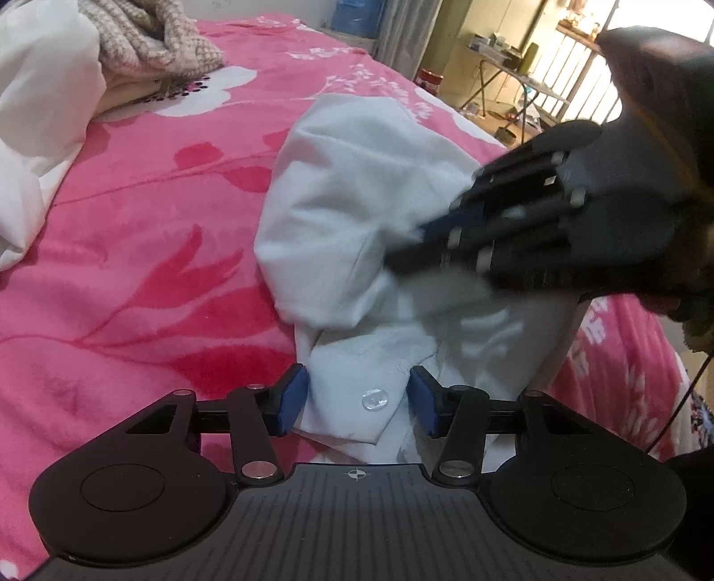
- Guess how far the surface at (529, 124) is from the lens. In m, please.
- 1.928 m
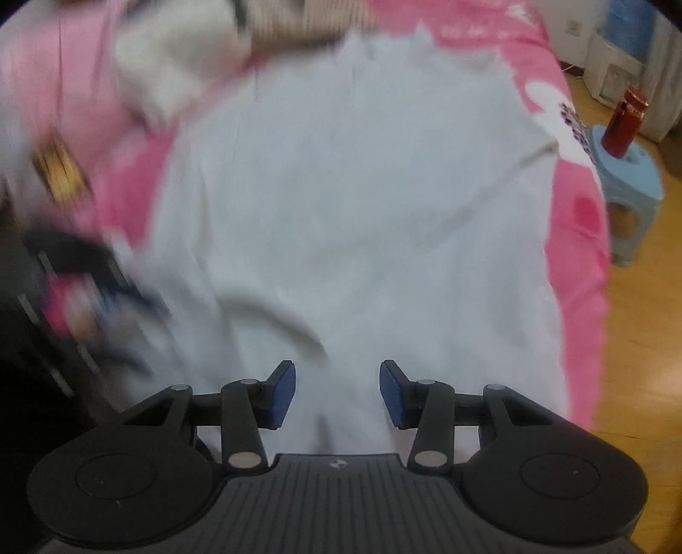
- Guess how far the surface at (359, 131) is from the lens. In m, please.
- 0.313 m
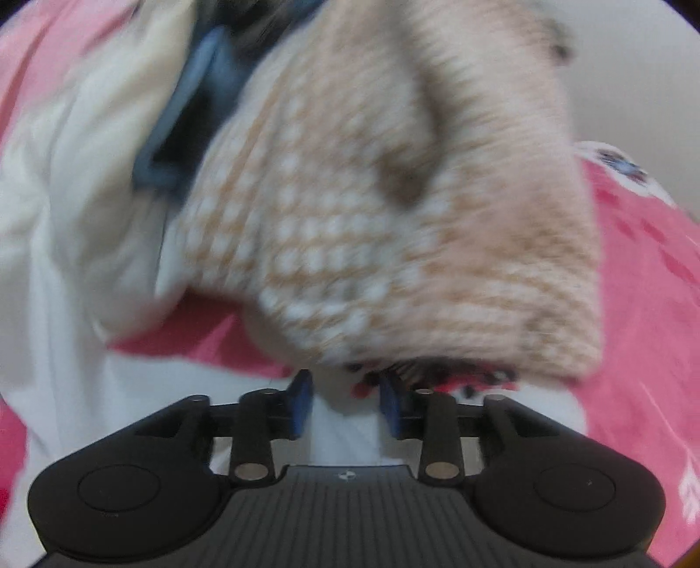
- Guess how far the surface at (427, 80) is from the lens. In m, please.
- 0.132 m
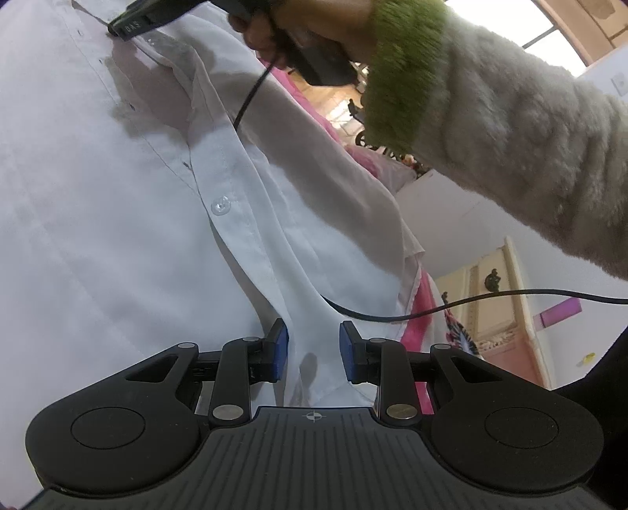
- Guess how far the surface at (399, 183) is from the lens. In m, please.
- 1.340 m
